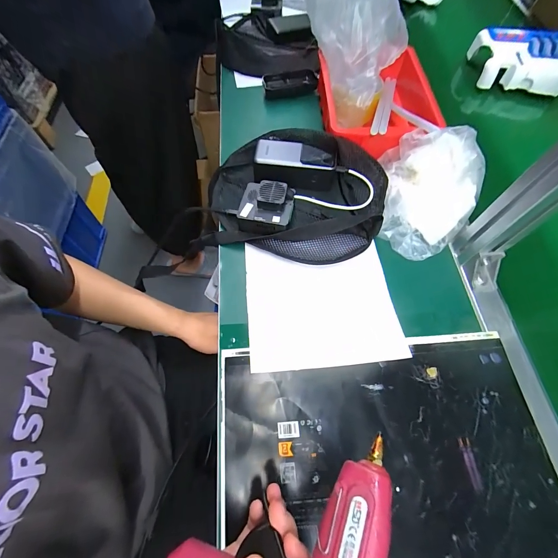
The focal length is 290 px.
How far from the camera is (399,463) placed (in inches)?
12.87

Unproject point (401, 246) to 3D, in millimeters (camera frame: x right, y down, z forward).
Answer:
(186, -50, 457)

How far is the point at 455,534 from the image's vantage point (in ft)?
0.981

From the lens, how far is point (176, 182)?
1.058 metres

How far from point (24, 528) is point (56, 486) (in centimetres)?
2.7

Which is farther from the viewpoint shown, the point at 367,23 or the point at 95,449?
the point at 367,23

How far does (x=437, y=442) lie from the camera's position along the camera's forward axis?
33.4cm

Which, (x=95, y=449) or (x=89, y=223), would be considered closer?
(x=95, y=449)

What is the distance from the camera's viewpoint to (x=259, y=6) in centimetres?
72.4

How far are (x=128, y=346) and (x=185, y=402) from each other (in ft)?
0.482

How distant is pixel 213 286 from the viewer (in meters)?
0.841

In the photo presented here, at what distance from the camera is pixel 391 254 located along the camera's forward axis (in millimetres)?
468

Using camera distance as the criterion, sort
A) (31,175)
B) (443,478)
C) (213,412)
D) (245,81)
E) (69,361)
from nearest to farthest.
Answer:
(69,361), (443,478), (213,412), (245,81), (31,175)

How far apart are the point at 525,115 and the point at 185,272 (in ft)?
3.759

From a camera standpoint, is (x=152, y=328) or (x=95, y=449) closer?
(x=95, y=449)

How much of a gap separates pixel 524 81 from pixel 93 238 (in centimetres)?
141.5

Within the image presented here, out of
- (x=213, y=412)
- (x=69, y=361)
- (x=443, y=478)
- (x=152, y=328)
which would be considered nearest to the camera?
(x=69, y=361)

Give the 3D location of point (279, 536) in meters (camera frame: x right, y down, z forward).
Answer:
(0.000, 0.193, 0.220)

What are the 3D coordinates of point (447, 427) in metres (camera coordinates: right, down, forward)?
(0.192, 0.170, 0.342)

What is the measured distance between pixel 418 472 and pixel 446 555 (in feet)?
0.232

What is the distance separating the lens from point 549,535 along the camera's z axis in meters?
0.300

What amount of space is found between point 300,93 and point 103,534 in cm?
76.2

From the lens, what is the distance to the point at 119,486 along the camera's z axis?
0.314m
